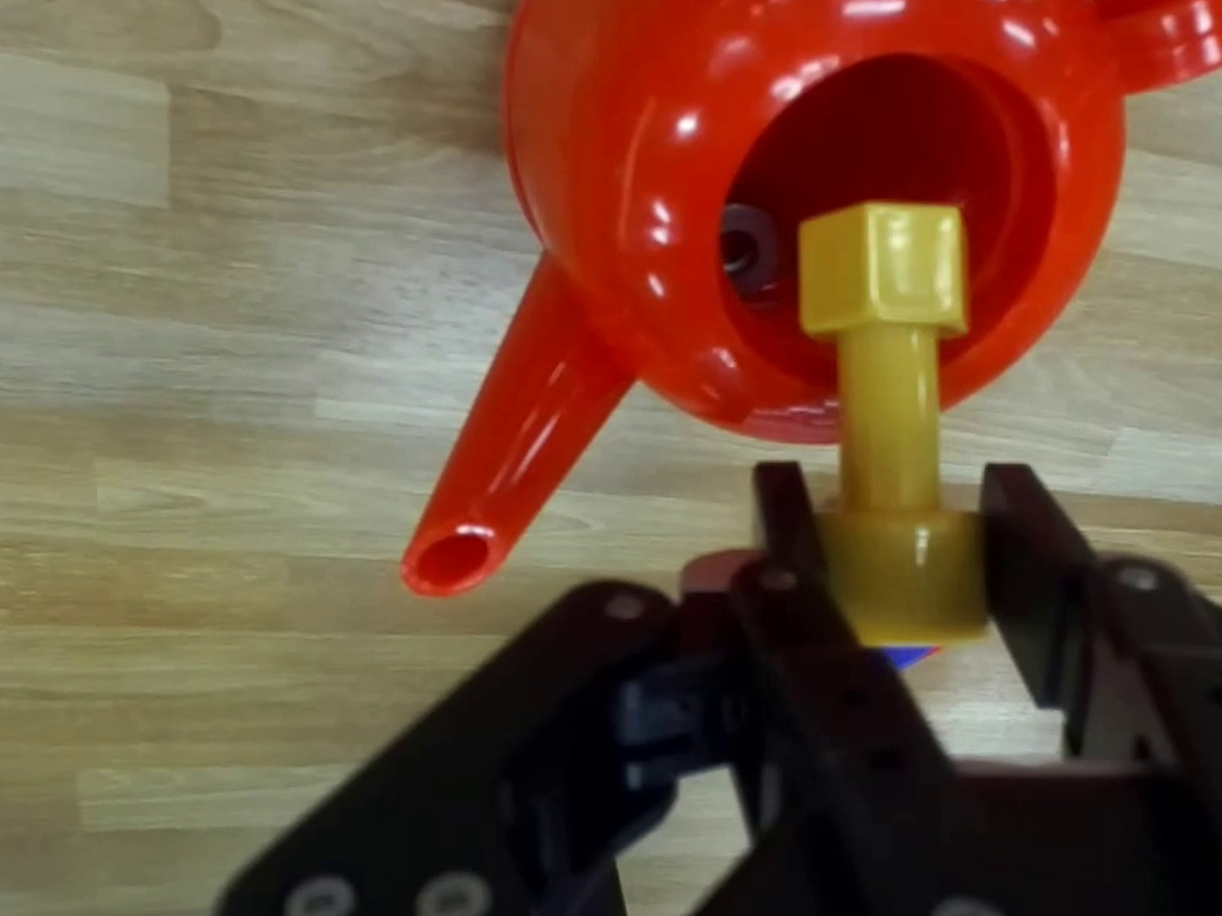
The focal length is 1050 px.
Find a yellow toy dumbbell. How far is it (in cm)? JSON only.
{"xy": [891, 419], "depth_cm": 15.9}
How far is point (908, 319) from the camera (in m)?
0.16
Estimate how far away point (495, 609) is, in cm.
29.2
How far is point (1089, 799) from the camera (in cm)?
9.3
